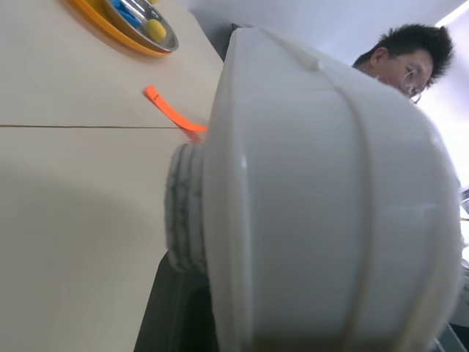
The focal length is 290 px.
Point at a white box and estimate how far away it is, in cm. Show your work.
Pixel: (316, 199)
Edges: (203, 189), (457, 189)
Apparent size = 457 − 203 = 254 px
True size ≈ 4.6 cm
Distance = focal length × true size ÷ apparent size = 290 × 4.6 ÷ 254 = 5.3 cm
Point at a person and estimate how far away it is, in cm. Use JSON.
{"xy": [396, 56], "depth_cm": 85.1}
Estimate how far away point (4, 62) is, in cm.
25.3
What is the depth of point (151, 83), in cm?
40.3
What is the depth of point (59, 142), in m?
0.253
